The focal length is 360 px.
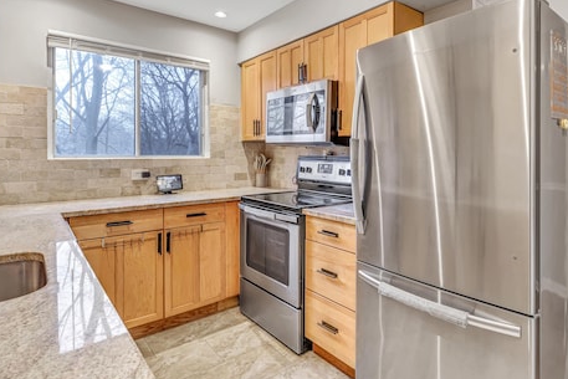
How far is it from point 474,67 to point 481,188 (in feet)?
1.48

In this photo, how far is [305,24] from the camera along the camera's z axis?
8.97 ft

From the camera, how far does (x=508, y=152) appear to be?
3.83 ft

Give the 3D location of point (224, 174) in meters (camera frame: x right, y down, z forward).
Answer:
(-0.57, -0.16, 3.68)

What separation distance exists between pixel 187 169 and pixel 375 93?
2.25 meters

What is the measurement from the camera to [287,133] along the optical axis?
289cm

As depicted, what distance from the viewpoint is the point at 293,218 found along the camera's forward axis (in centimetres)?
236

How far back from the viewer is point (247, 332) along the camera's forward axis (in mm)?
2752

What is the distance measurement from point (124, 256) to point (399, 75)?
217 cm

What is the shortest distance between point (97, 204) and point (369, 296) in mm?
1989

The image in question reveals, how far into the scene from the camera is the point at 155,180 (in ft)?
10.8

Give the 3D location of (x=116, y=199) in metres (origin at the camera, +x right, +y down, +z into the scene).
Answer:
(-1.30, 0.07, 3.02)

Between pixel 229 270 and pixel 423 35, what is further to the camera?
pixel 229 270

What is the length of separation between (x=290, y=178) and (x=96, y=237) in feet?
5.52

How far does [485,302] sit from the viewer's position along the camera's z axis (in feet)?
4.21

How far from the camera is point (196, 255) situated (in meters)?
2.92

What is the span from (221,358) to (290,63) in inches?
88.3

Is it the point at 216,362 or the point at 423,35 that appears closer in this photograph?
the point at 423,35

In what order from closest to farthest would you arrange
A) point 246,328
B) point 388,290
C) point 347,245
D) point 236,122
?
point 388,290, point 347,245, point 246,328, point 236,122

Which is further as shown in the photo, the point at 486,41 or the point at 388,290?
the point at 388,290

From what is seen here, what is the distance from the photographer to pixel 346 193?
2.69 m

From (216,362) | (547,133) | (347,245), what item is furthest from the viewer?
(216,362)

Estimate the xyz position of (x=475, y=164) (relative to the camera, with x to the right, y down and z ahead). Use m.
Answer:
(0.72, -0.09, 1.26)
